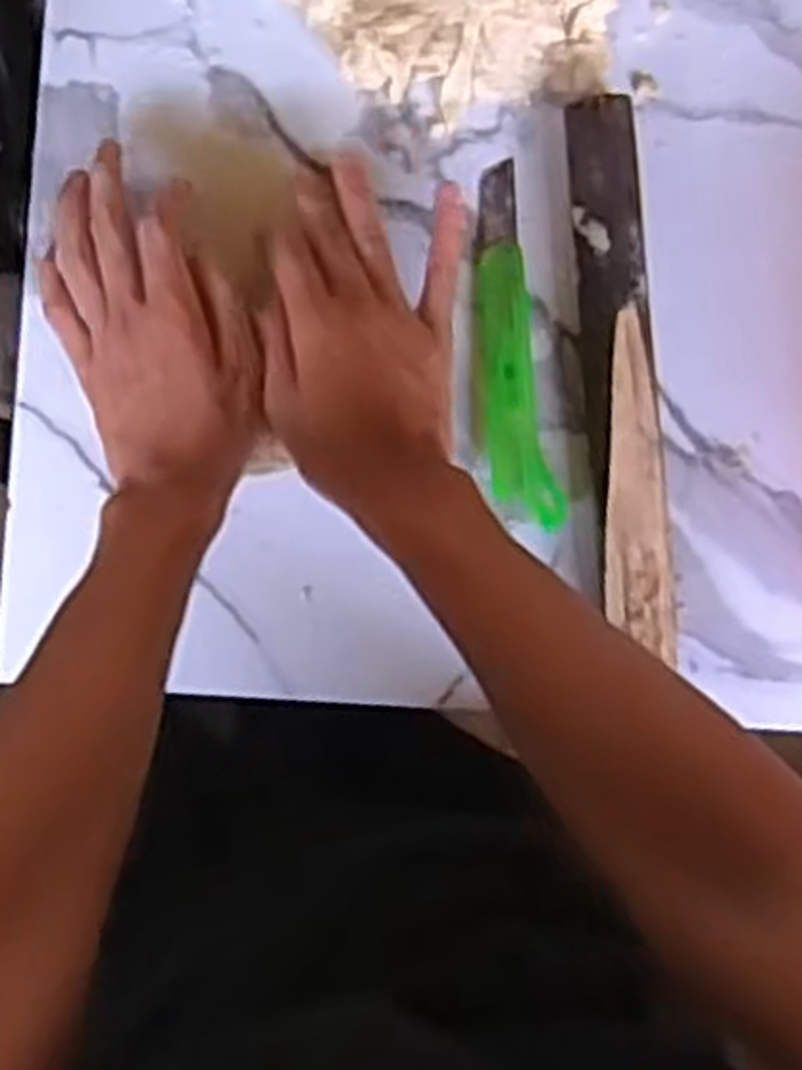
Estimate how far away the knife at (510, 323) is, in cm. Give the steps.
Opposite edges: (486, 170), (545, 533)
Real size across the view ≈ 18.6 cm
Size in the image = √((545 − 486)² + (533 − 170)²) = 368 px
Focal length ≈ 1280 px
Depth = focal length × real size / size in the image = 1280 × 18.6 / 368 = 64.7 cm
